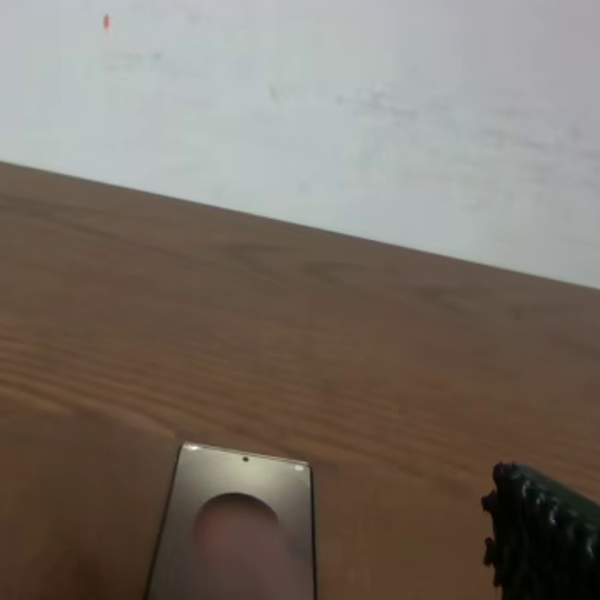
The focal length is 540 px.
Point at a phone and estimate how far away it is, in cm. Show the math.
Position in the image: (237, 525)
Opposite edges: (164, 521), (314, 521)
Size in pixels = 314 - 164 = 150 px
Real size ≈ 8.0 cm
Depth = focal length · real size / size in pixels = 540 · 8.0 / 150 = 28.8 cm
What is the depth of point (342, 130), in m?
0.567
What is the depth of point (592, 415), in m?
0.414
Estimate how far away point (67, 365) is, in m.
0.354
